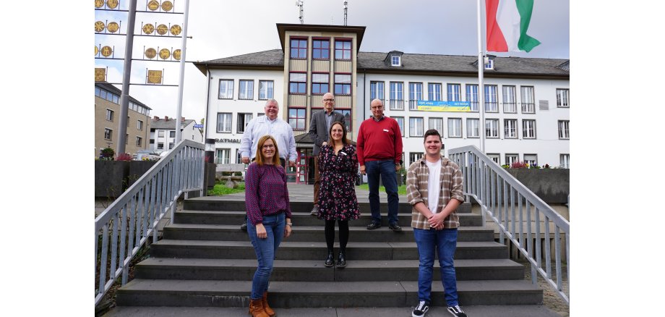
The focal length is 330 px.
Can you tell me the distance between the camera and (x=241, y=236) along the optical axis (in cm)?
468

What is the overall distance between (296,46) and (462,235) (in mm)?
25164

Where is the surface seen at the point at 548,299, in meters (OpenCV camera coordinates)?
(3.12, 2.03, 4.77)

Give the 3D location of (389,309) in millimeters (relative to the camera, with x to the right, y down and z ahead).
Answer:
(623, 1655, 3621)

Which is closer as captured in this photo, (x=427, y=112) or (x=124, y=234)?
(x=124, y=234)

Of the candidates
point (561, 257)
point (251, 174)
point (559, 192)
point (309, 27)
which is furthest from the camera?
point (309, 27)

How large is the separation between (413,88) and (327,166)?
27244 millimetres

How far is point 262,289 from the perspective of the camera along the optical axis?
3326mm

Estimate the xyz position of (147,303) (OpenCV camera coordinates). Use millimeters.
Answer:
(-2052, 1611, 3664)

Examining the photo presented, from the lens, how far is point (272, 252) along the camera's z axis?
3316 mm

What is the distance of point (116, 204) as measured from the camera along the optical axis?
366cm

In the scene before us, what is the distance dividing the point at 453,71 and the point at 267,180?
95.1ft

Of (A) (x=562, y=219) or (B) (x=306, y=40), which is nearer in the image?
(A) (x=562, y=219)

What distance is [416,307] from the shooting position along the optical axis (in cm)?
342

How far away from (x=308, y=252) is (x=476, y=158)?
3.25 metres

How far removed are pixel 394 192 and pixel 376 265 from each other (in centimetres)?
104

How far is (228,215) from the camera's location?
502 centimetres

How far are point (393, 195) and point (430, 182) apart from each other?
1245mm

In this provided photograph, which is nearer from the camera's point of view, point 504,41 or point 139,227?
point 139,227

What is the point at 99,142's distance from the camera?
39812 mm

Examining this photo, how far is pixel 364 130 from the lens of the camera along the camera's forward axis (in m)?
4.93

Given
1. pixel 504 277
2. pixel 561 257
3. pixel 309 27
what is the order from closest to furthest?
pixel 504 277 → pixel 561 257 → pixel 309 27

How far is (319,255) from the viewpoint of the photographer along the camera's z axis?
171 inches
